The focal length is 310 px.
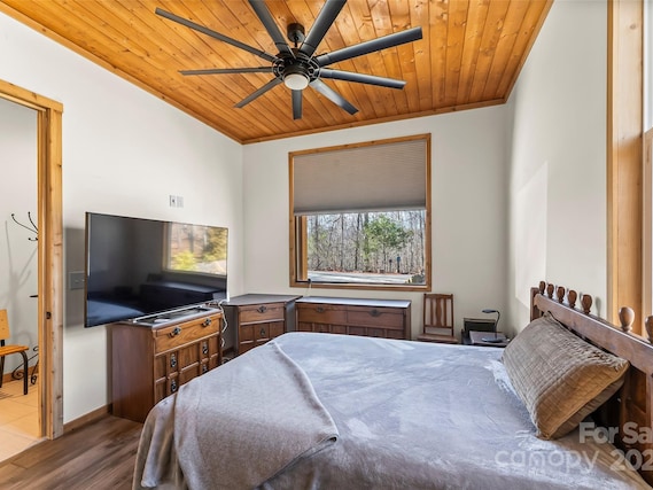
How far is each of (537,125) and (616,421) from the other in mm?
1896

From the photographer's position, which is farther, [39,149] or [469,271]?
[469,271]

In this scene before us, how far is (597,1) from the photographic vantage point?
1397 mm

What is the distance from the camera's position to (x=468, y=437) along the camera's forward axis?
1084 mm

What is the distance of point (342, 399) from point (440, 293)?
7.93 ft

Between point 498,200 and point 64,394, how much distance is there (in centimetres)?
418

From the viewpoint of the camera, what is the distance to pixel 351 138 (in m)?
3.88

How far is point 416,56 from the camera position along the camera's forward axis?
8.36ft

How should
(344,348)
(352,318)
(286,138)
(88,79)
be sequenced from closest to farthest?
(344,348)
(88,79)
(352,318)
(286,138)

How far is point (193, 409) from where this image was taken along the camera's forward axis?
1.34 m

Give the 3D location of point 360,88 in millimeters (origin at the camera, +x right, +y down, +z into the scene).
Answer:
(339, -1522, 3043)

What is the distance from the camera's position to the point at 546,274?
206cm

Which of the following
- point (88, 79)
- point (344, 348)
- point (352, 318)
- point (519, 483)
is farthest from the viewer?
point (352, 318)

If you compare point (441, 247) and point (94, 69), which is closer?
point (94, 69)

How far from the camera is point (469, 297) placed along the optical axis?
3375 millimetres

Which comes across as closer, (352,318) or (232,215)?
(352,318)

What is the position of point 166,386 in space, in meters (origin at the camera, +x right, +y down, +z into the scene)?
(-1.30, 1.15, 2.57)

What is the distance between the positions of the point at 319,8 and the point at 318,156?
2.07 m

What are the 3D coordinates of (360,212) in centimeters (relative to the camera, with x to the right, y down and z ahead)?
(43, -40, 388)

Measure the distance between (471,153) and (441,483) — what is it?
3.24m

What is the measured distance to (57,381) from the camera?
89.8 inches

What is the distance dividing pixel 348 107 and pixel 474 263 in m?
2.12

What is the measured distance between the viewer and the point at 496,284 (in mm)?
3295
